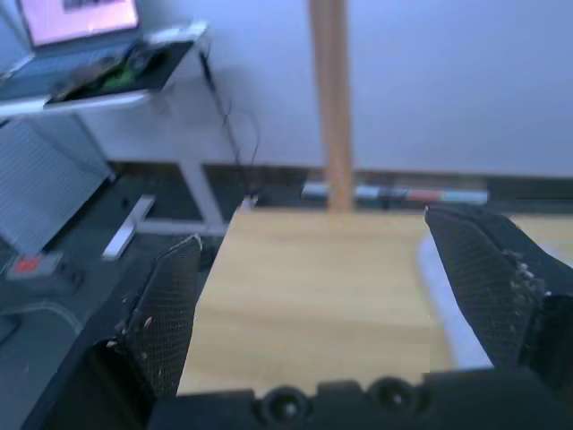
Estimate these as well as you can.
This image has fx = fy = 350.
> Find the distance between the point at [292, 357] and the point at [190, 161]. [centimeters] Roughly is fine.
86
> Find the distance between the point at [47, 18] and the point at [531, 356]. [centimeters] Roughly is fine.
127
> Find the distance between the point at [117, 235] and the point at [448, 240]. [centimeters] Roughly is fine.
145
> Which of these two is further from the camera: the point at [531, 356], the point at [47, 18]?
point at [47, 18]
